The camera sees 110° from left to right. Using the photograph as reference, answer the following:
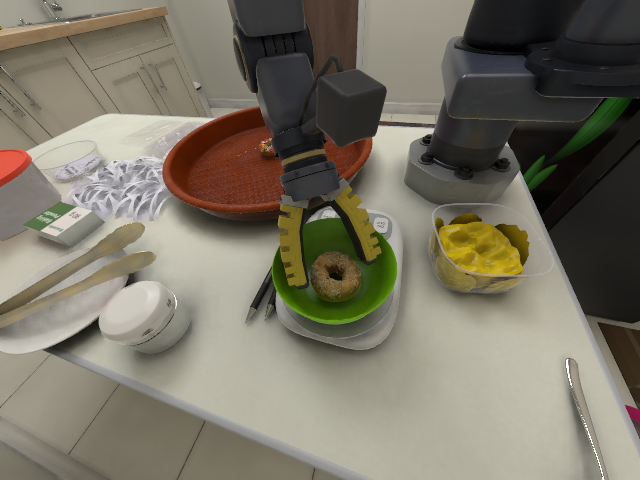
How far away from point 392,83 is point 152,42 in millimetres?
1896

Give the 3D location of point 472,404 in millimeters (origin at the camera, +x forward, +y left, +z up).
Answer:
(199, -134, -145)

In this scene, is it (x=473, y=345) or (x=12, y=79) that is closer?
(x=473, y=345)

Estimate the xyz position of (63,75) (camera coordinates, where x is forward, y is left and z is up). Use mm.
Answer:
(1152, 1308, 839)

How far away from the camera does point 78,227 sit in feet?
1.206

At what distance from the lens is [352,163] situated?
45.4cm

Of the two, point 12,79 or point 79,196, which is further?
point 12,79

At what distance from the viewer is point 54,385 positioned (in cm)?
90.0

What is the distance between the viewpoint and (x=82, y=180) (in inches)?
19.71

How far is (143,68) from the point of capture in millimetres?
1466

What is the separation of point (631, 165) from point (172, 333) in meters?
0.918

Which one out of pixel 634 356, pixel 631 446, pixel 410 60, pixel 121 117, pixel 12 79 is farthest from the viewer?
pixel 410 60

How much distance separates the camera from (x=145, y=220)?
0.396 meters

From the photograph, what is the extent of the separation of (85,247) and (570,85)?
621 millimetres

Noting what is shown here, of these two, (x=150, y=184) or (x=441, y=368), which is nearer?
(x=441, y=368)

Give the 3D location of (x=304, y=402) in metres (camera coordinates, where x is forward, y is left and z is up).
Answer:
(0.210, 0.014, -0.151)

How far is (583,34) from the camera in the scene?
17.4cm

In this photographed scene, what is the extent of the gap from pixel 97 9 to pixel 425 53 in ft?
8.286

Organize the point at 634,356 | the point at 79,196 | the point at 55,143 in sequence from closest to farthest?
the point at 79,196
the point at 55,143
the point at 634,356

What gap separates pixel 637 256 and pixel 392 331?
0.930 meters

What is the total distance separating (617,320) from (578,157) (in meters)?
0.792

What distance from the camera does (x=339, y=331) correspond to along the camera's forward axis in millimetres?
214

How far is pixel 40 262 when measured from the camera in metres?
0.351
